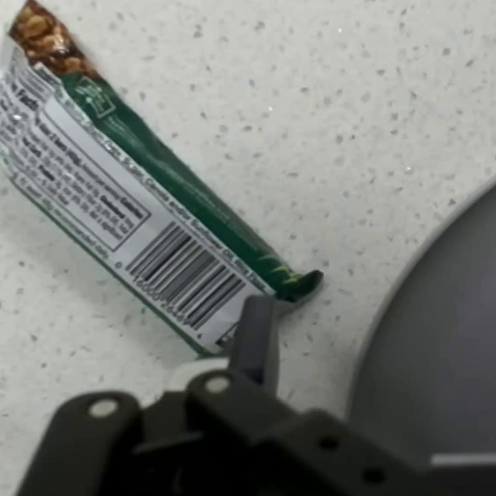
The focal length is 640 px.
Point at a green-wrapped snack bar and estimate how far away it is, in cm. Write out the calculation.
Pixel: (78, 152)
Opposite edges: (78, 241), (167, 148)
Size in pixels = √((167 − 78)² + (241 − 148)²) = 129 px
Actual size ≈ 4.2 cm
Distance = focal length × actual size ÷ size in pixels = 640 × 4.2 ÷ 129 = 20.8 cm
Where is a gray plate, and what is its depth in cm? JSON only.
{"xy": [490, 372], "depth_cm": 24.3}
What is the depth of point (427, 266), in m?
0.22
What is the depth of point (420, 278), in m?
0.22
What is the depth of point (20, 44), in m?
0.20
